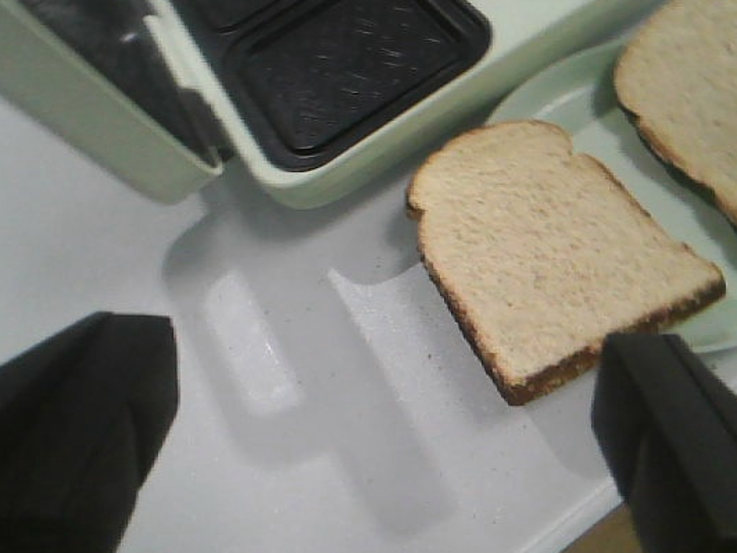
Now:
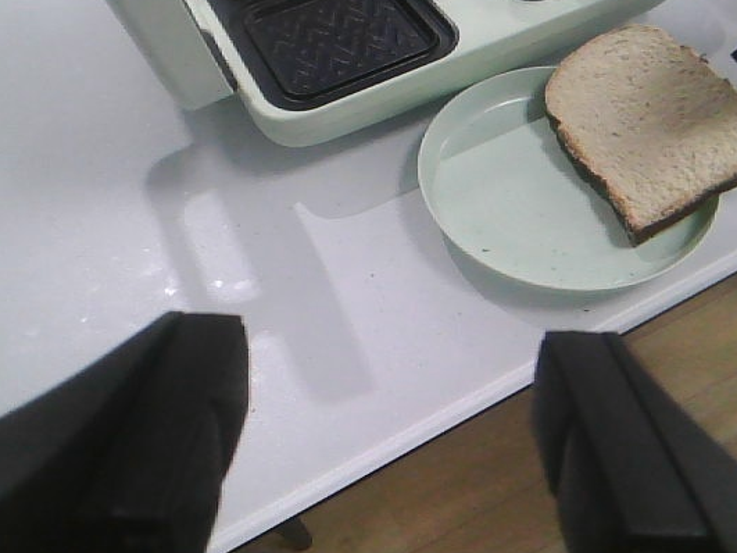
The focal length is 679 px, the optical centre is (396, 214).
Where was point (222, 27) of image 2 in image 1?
[213, 75]
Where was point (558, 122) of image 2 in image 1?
[637, 117]
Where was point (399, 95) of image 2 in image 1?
[429, 122]
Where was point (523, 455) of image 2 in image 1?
hidden
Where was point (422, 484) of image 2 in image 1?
hidden
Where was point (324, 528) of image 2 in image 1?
hidden
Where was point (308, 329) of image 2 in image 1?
[364, 438]
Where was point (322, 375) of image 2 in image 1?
[388, 499]
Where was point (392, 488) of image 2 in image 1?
hidden
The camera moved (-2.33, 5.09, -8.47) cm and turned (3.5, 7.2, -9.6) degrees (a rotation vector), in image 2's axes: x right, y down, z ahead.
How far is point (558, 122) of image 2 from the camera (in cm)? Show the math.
Same point in image 1: (637, 117)
Lens distortion: small
With the camera's turn undone = (637, 117) rotated by (-3.5, -7.2, 9.6) degrees = (553, 194)
Disparity in y = 194 - 122 = 72 px
Pixels from centre = 194 - 214 = -20 px
Depth = (focal length · move down - pixels from centre · move ahead) / disparity = (679 · 5.09 - (-20) · (-8.47)) / 72 = (3456.11 - 169.4) / 72 = 3286.71 / 72 = 45.6 cm
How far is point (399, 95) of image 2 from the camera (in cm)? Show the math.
Same point in image 1: (429, 122)
Lens distortion: small
With the camera's turn undone = (429, 122) rotated by (-3.5, -7.2, 9.6) degrees = (355, 163)
Disparity in y = 163 - 95 = 68 px
Pixels from centre = 163 - 214 = -51 px
Depth = (focal length · move down - pixels from centre · move ahead) / disparity = (679 · 5.09 - (-51) · (-8.47)) / 68 = (3456.11 - 431.97) / 68 = 3024.14 / 68 = 44.5 cm
